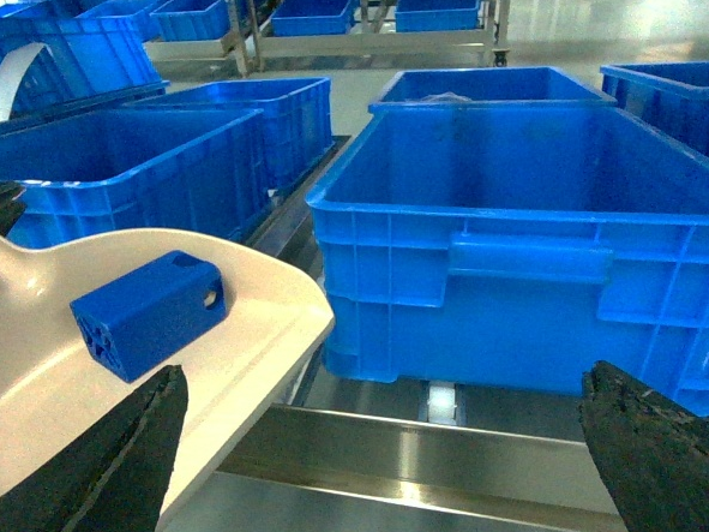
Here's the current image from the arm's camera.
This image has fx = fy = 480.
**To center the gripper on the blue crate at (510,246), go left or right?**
Right.

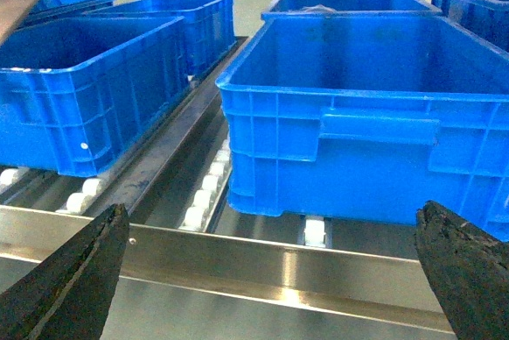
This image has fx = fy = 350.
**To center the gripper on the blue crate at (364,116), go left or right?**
Right.

